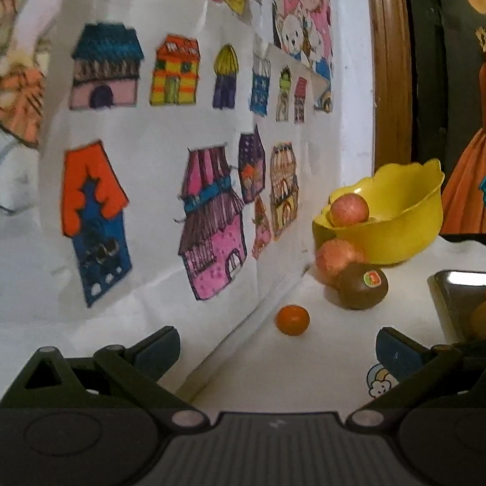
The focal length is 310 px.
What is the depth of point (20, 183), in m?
0.09
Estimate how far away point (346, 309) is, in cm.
35.7
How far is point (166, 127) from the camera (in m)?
0.17
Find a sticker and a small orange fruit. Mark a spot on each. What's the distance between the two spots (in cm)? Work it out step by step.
Sticker: at (108, 54), depth ≈ 11.3 cm
Small orange fruit: at (292, 319), depth ≈ 30.5 cm
Offset in the image plane ≈ 19.5 cm
Depth offset = 30.5 − 11.3 = 19.2 cm
Total distance = √(offset in the image plane² + depth offset²) = √(19.5² + 19.2²) = 27.4 cm
